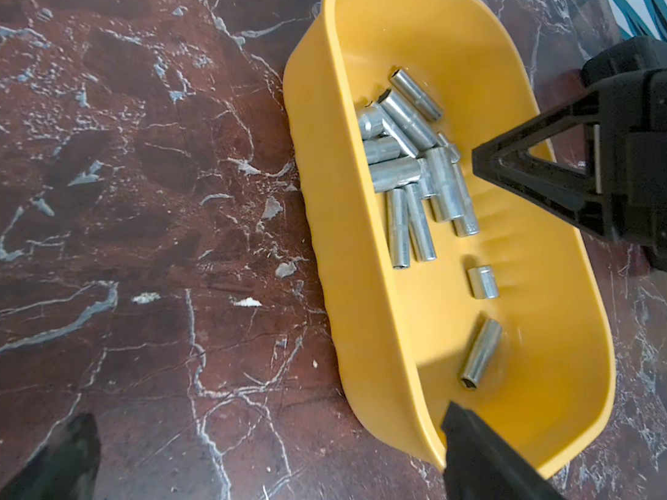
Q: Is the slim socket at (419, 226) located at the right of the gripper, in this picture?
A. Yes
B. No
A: A
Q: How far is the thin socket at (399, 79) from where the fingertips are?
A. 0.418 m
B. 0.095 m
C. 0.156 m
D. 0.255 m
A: D
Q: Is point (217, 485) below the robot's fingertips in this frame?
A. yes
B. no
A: A
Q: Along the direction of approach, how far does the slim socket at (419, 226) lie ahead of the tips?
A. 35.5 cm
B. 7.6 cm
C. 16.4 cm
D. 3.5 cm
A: C
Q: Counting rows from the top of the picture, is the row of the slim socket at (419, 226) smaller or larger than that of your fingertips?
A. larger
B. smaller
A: B
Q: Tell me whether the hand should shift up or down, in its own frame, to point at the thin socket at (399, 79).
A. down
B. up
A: B
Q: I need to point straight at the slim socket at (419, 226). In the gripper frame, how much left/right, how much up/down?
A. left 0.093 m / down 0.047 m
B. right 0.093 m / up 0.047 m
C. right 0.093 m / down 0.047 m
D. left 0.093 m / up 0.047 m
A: C
